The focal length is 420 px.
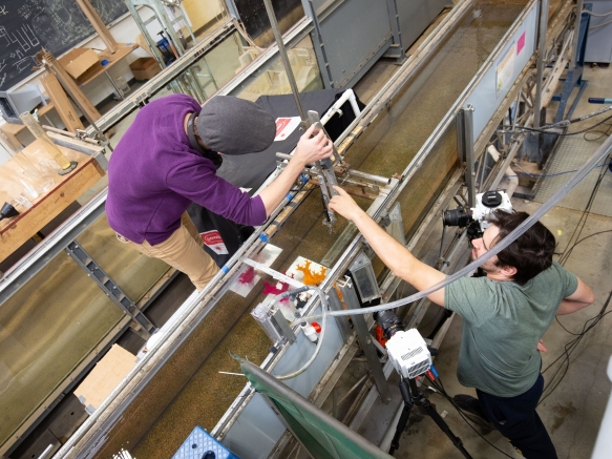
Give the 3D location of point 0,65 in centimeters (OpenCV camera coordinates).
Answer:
(-361, -193, 492)

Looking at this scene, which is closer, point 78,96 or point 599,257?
point 599,257

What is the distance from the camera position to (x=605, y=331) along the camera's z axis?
9.12 feet

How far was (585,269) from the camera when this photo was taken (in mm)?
3088

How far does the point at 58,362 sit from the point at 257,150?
262cm

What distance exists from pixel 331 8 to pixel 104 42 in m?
3.28

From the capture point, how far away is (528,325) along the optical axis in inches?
61.4

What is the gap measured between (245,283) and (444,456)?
66.2 inches

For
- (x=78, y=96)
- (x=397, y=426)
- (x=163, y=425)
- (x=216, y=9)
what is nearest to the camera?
(x=163, y=425)

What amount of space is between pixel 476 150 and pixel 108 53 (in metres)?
5.22

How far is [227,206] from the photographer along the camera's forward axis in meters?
1.59

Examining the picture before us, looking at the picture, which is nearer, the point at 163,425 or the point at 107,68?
the point at 163,425

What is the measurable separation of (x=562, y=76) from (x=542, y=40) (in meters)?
1.74

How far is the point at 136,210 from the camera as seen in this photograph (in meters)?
1.93

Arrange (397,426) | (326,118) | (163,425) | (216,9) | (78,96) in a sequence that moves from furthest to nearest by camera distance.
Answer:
1. (216,9)
2. (78,96)
3. (326,118)
4. (397,426)
5. (163,425)

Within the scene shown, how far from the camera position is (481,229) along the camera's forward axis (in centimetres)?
199

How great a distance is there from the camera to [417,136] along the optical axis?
7.29 ft

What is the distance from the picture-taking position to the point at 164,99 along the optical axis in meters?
1.74

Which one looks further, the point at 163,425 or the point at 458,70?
the point at 458,70

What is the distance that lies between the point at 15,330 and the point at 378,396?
2387 mm

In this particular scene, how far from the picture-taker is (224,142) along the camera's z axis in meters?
1.49

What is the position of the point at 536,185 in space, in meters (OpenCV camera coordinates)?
(1.98, -0.38, 3.64)

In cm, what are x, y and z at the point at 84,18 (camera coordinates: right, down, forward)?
(-295, -281, 556)
